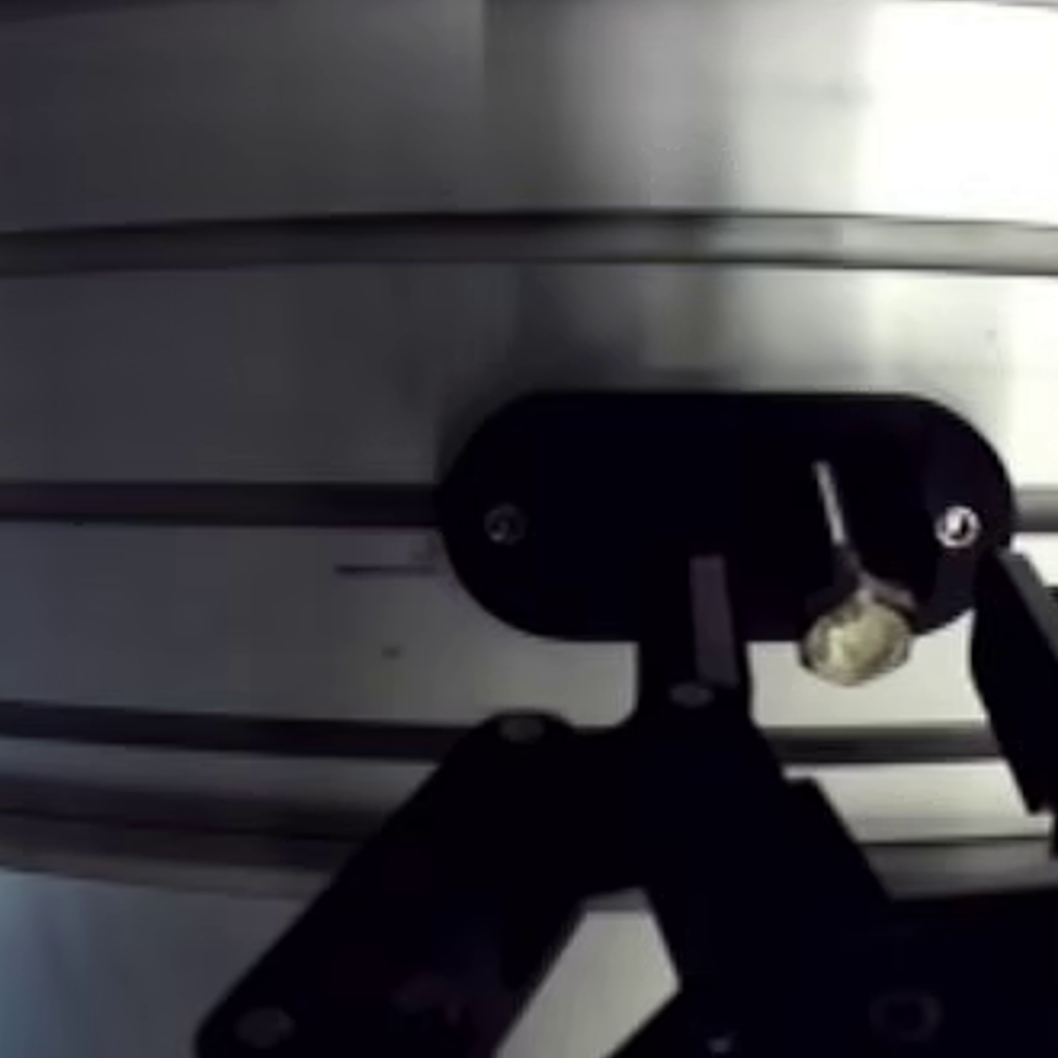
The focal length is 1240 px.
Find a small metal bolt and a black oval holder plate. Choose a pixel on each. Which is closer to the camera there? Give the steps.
Small metal bolt: at (848, 626), depth ≈ 18.2 cm
Black oval holder plate: at (575, 511), depth ≈ 21.8 cm
Compare the depths: 18.2 < 21.8
Closer: small metal bolt
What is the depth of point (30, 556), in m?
0.230
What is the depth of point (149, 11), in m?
0.201
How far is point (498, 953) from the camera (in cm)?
11.3
